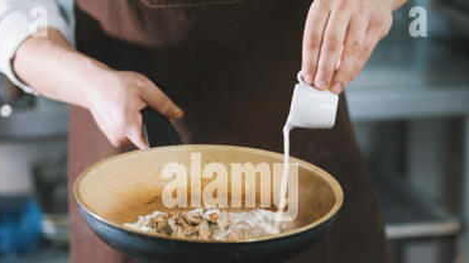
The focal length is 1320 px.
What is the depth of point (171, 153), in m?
1.43
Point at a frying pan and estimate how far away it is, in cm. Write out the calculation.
Location: (144, 190)
Edges: (73, 190), (331, 220)
Apparent size = √((331 - 73)² + (220 - 190)²) = 260 px
Physical size ≈ 27.3 cm
Depth = focal length × physical size / apparent size = 1320 × 27.3 / 260 = 138.6 cm
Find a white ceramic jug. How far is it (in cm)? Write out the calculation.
Location: (311, 106)
Edges: (292, 99), (335, 116)
Apparent size = √((335 - 292)² + (116 - 99)²) = 46 px
Physical size ≈ 5.0 cm
Depth = focal length × physical size / apparent size = 1320 × 5.0 / 46 = 143.5 cm
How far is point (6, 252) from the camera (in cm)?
210.5
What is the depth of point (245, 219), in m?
1.40
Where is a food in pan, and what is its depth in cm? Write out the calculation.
Location: (213, 224)
Edges: (124, 224), (292, 225)
Apparent size = √((292 - 124)² + (225 - 224)²) = 168 px
Physical size ≈ 17.4 cm
Depth = focal length × physical size / apparent size = 1320 × 17.4 / 168 = 136.7 cm
